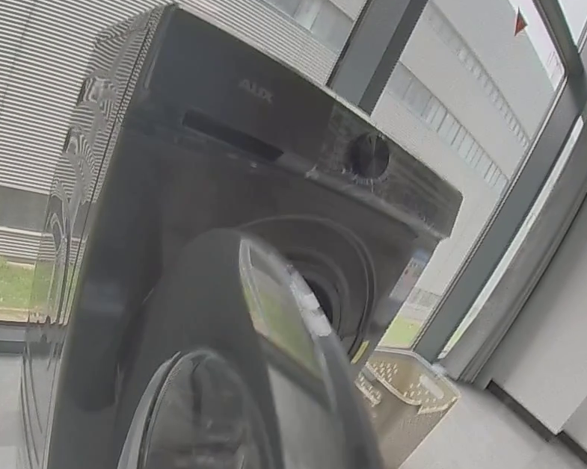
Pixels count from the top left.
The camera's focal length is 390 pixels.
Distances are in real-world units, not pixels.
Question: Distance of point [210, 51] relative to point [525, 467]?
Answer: 228.1 cm

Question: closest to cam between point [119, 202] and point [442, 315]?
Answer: Point [119, 202]

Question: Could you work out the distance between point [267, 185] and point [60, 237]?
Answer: 28.1 cm

